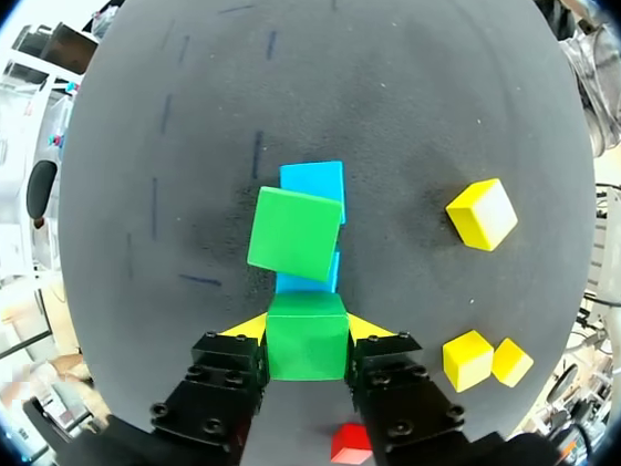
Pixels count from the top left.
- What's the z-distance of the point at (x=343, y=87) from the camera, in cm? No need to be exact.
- 13 cm
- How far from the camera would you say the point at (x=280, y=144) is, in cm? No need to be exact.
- 14 cm
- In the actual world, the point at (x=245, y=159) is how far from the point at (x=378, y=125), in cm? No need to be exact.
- 9 cm
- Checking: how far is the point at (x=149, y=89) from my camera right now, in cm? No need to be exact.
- 14 cm
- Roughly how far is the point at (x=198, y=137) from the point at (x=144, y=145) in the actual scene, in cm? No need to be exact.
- 6 cm
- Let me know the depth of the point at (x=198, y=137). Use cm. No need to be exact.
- 14 cm
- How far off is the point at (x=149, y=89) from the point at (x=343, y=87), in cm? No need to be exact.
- 17 cm
